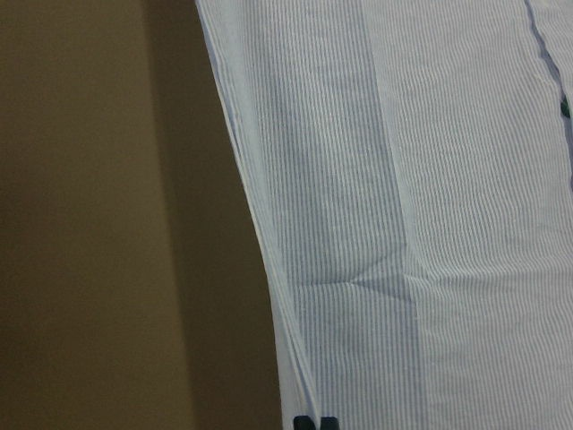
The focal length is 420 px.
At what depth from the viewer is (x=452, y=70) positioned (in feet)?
0.913

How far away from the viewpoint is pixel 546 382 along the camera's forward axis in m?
0.240

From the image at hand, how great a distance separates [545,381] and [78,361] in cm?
25.4

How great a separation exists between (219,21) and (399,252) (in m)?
0.173

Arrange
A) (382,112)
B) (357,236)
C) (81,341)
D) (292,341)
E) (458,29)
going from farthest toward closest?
(458,29) > (382,112) > (357,236) > (81,341) > (292,341)

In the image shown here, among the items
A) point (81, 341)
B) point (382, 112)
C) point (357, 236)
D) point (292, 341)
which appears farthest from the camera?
point (382, 112)

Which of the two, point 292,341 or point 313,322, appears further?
point 313,322

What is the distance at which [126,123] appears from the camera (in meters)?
0.232

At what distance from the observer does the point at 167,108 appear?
0.784ft

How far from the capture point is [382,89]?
0.867ft

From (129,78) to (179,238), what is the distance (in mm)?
99

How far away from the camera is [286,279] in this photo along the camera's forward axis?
0.223m

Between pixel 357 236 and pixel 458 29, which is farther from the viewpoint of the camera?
pixel 458 29

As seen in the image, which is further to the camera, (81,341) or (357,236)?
(357,236)

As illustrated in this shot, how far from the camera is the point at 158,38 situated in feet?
0.815

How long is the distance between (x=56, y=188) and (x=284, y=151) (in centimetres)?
12.3

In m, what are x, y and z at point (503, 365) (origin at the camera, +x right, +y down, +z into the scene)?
(0.124, 0.084, 0.237)

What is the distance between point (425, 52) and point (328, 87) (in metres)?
0.075

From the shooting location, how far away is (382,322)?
0.748 feet

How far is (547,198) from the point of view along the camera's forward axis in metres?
0.270

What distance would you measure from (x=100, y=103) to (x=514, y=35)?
0.926 ft

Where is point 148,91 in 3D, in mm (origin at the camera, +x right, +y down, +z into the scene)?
(-80, -72, 239)

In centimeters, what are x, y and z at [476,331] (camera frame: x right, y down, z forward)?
(10.9, 6.5, 23.8)
